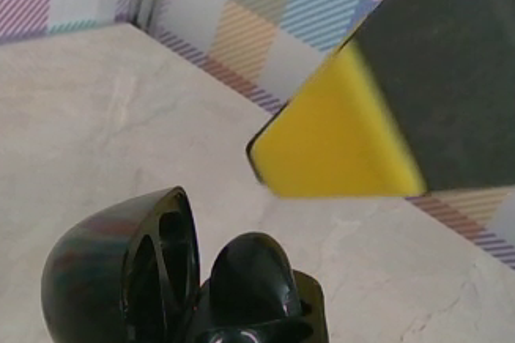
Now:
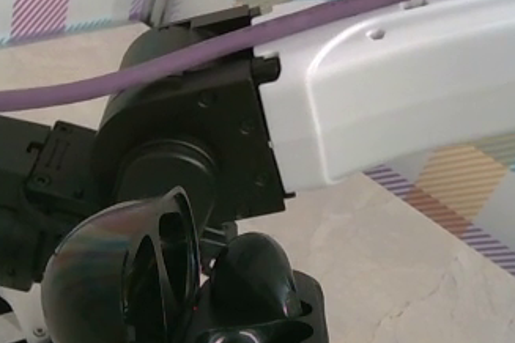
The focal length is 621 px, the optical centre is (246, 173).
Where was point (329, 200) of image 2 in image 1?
[337, 206]
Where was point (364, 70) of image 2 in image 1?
hidden
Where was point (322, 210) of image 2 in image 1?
[330, 216]
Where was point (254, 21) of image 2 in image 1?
moved
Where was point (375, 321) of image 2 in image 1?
[397, 337]
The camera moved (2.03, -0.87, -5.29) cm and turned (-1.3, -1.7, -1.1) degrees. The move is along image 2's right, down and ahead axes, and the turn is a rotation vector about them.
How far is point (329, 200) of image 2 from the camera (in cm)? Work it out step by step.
Same point in image 1: (337, 206)
Lens distortion: small
Corrected for the turn = (337, 206) rotated by (1.3, 1.7, 1.1) degrees = (355, 194)
Disparity in x = 355 - 329 = 26 px
Pixels from centre = 355 - 246 = 109 px
Depth = (focal length * move right - pixels from centre * move ahead) / disparity = (621 * 2.03 - 109 * (-5.29)) / 26 = (1260.63 - (-576.61)) / 26 = 1837.24 / 26 = 70.7 cm
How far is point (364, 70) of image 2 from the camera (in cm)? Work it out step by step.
Same point in image 1: hidden, so can't triangulate
Depth by eye ~ 20.7 cm
